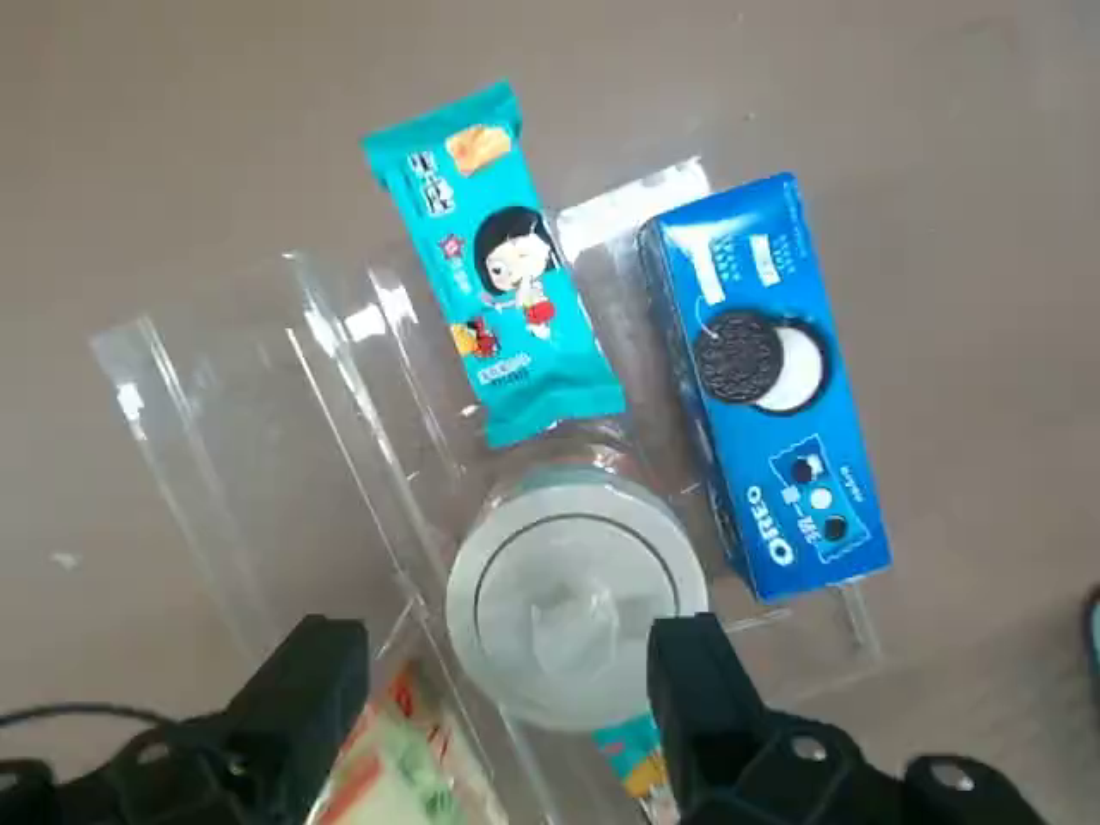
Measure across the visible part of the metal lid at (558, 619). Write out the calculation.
Real span ~ 8.1 cm
Endpoints: (506, 709), (637, 485)
Span in the image = sqrt((637 - 506)**2 + (709 - 485)**2) = 259 px
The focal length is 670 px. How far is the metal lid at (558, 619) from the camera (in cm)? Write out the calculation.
Distance = focal length * real span / span in the image = 670 * 8.1 / 259 = 21.0 cm
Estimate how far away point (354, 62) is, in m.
0.342
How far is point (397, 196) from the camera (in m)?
0.233
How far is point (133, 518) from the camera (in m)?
0.371
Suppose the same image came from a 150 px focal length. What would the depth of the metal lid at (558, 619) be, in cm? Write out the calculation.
Distance = focal length * real span / span in the image = 150 * 8.1 / 259 = 4.7 cm
